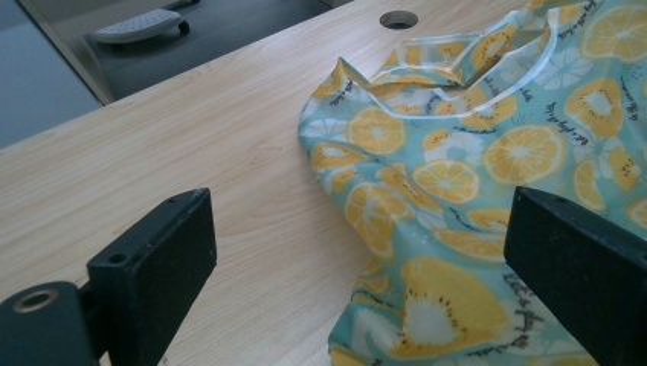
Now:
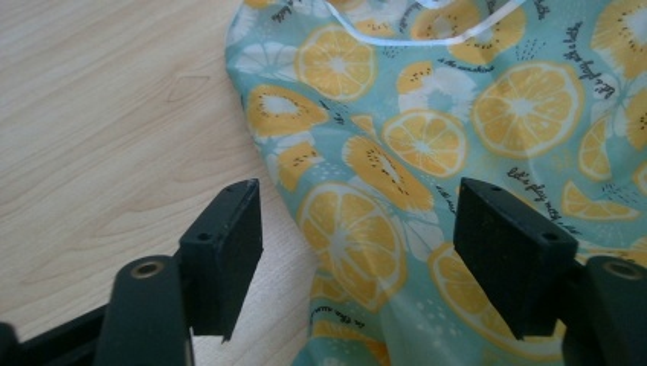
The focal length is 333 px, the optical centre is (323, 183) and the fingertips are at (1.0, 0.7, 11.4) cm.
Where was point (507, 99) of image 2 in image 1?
[508, 148]
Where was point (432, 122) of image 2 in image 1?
[452, 167]
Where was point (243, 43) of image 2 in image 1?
[309, 120]
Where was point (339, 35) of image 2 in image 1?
[377, 113]
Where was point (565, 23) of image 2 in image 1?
[544, 103]
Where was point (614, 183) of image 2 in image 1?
[609, 214]
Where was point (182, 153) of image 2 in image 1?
[259, 197]
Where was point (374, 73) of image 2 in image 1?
[405, 138]
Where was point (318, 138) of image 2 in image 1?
[359, 167]
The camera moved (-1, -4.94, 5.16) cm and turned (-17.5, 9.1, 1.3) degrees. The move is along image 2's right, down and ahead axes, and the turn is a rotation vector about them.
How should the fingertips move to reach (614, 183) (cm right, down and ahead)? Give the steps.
In image 1: (609, 214)
Lens distortion: small
With the camera's turn undone = (609, 214) rotated by (17.5, -9.1, -1.3) degrees = (531, 108)
Disparity in x = 531 − 614 = -83 px
Pixels from centre = 531 − 323 = 208 px
Depth = (focal length × move right − pixels from centre × move ahead) ÷ disparity = (333 × (-1) − 208 × 5.16) ÷ (-83) = (-333 − 1073.28) ÷ (-83) = -1406.28 ÷ (-83) = 16.9 cm
Right of the camera = (x − centre x) × depth ÷ focal length = (614 − 323) × 16.9 ÷ 333 = 14.8 cm
Down from the camera = (y − centre y) × depth ÷ focal length = (183 − 183) × 16.9 ÷ 333 = 0.0 cm
From the fingertips = (right, down, depth) − fingertips = (14.8, 0.0, 16.9) − (1.0, 0.7, 11.4) = (13.8, -0.7, 5.5) cm
Between the fingers? no
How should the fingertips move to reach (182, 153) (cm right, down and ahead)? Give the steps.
In image 1: (259, 197)
Lens distortion: small
With the camera's turn undone = (259, 197) rotated by (17.5, -9.1, -1.3) degrees = (197, 93)
Disparity in y = 93 − 153 = -60 px
Pixels from centre = 93 − 183 = -90 px
Depth = (focal length × move down − pixels from centre × move ahead) ÷ disparity = (333 × (-4.94) − (-90) × 5.16) ÷ (-60) = (-1645.02 − (-464.4)) ÷ (-60) = -1180.62 ÷ (-60) = 19.7 cm
Right of the camera = (x − centre x) × depth ÷ focal length = (182 − 323) × 19.7 ÷ 333 = -8.3 cm
Down from the camera = (y − centre y) × depth ÷ focal length = (153 − 183) × 19.7 ÷ 333 = -1.8 cm
From the fingertips = (right, down, depth) − fingertips = (-8.3, -1.8, 19.7) − (1.0, 0.7, 11.4) = (-9.3, -2.5, 8.3) cm
Between the fingers? no
